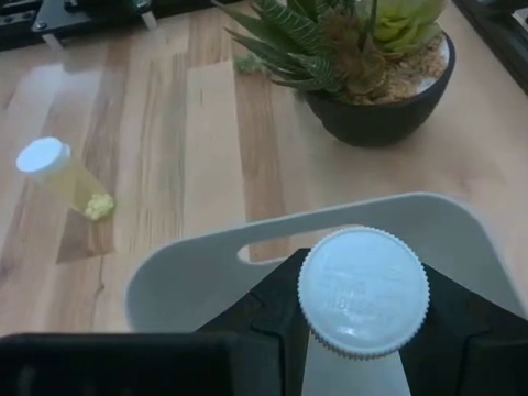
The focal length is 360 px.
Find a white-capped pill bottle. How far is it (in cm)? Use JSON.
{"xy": [363, 288], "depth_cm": 7.1}
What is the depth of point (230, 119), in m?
0.289
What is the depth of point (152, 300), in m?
0.141
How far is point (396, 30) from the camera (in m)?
0.205
